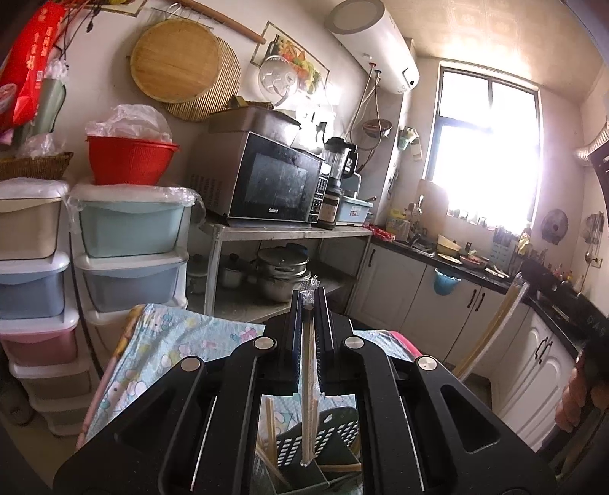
Of the spot at pixel <272, 262> and the spot at pixel <342, 313>, nearest the camera position is the spot at pixel <272, 262>.
The straight-line distance between the spot at pixel <412, 209> and the spot at pixel <270, 385> is one hundred seventy-seven centimetres.
The distance between the lens and the spot at pixel <270, 385> is six centimetres.
The spot at pixel <251, 300> lies at roughly ninety-seven centimetres from the camera.
The camera sees the spot at pixel <354, 358> at a depth of seven centimetres.
A string stretched from the spot at pixel <272, 262> to the spot at pixel <251, 300> would measure nineteen centimetres.
The distance of the spot at pixel <354, 358> from the spot at pixel <390, 277> is about one hundred fifty-five centimetres.
